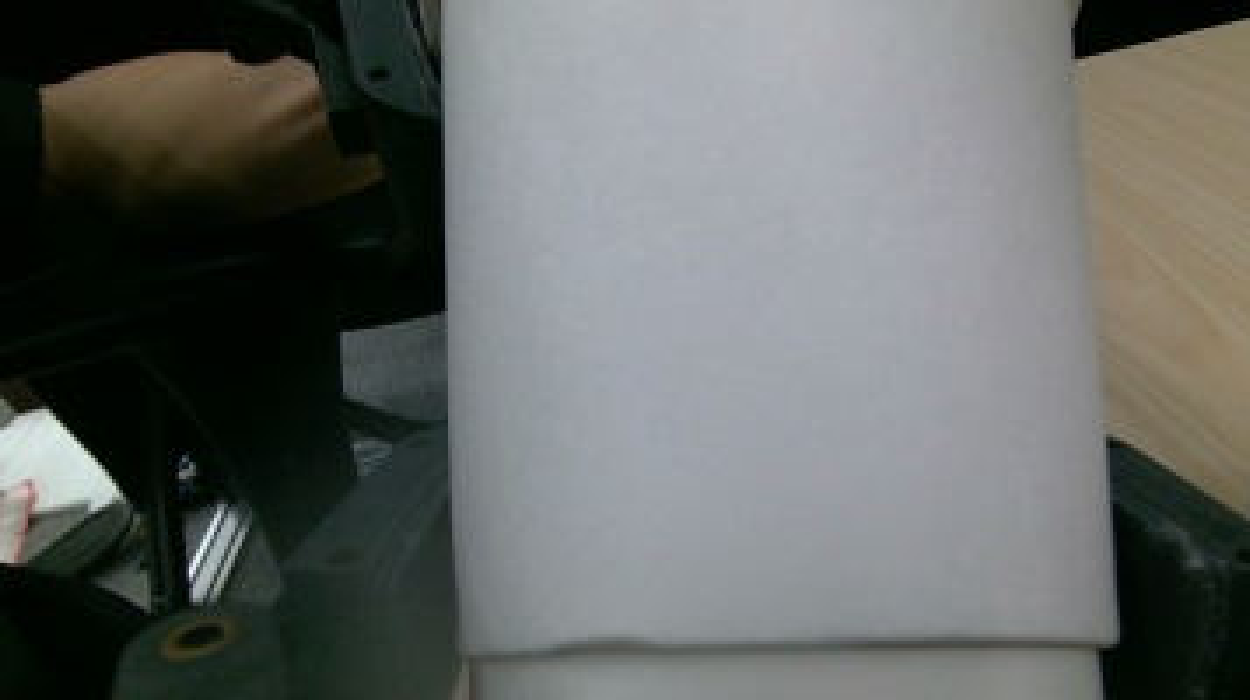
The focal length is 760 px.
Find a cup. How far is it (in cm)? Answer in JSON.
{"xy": [768, 351], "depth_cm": 6.1}
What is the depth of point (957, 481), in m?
0.062
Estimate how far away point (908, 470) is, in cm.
6.1
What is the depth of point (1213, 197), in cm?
32.0
